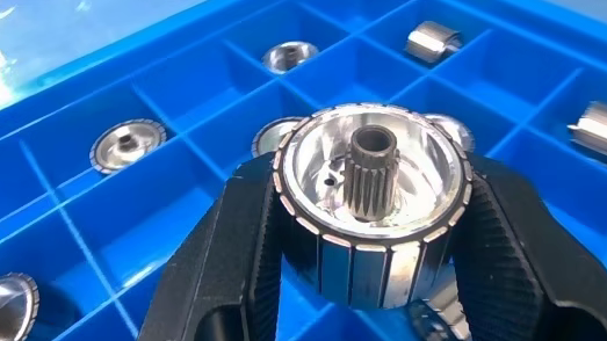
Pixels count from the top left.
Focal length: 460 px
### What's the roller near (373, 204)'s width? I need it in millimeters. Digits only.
30

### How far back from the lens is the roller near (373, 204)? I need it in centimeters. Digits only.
7.9

